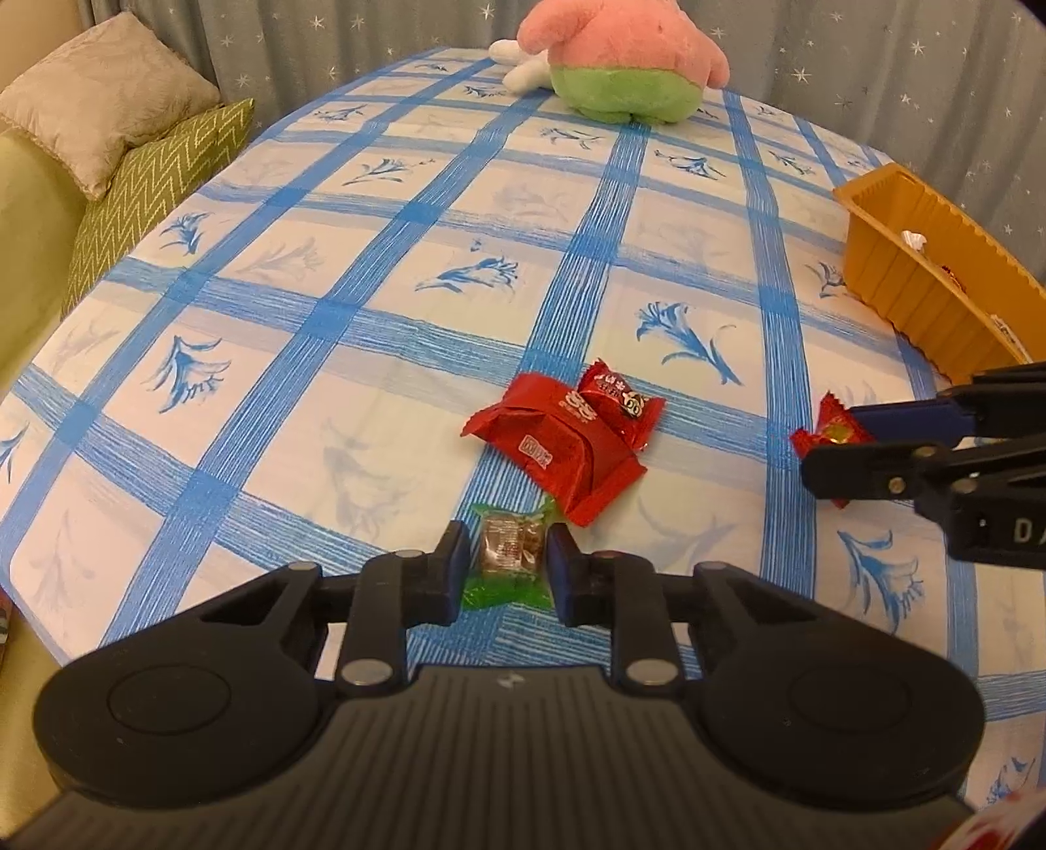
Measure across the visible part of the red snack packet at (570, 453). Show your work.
True size ≈ 5.6 cm
Opposite edges: (502, 399), (619, 492)
Apparent size = sqrt((619 - 502)^2 + (492 - 399)^2) = 149 px
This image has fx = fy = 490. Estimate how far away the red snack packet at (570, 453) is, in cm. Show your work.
Depth = focal length * true size / apparent size = 490 * 5.6 / 149 = 18.4 cm
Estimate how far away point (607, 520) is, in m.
0.178
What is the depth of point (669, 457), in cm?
19.6
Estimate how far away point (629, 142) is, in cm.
37.9
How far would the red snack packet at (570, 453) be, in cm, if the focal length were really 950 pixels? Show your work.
Depth = focal length * true size / apparent size = 950 * 5.6 / 149 = 35.7 cm
